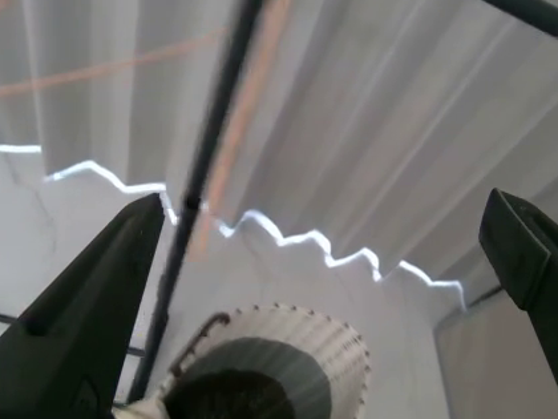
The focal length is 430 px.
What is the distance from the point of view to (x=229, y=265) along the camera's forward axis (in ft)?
4.551

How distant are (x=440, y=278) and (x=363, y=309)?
394 millimetres

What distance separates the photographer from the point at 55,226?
126.1cm

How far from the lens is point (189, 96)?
3.729 feet

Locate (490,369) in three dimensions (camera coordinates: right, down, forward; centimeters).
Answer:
(62.0, 46.8, 123.5)

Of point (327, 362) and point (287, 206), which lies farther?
point (287, 206)

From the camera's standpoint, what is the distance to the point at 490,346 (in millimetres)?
1274

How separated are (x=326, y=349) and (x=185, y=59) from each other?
76.2cm

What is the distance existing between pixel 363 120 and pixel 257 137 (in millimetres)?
290

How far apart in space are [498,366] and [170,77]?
1214 mm

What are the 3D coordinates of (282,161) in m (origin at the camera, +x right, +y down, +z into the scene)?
(0.006, -0.139, 1.246)

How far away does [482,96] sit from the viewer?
1053mm

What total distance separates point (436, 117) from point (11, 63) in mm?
1123

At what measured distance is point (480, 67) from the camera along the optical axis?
99.7 centimetres

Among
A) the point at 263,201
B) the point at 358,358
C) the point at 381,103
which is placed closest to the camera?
the point at 358,358

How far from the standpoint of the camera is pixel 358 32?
95.7cm

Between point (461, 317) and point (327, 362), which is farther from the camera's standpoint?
point (461, 317)

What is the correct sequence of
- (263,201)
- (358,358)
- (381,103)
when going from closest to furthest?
1. (358,358)
2. (381,103)
3. (263,201)

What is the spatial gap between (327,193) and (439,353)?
2.216ft

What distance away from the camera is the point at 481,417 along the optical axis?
3.945 ft

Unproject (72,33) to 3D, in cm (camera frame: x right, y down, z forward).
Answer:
(-50.7, -43.0, 105.9)

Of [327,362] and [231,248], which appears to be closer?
[327,362]

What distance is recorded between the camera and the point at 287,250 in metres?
1.491
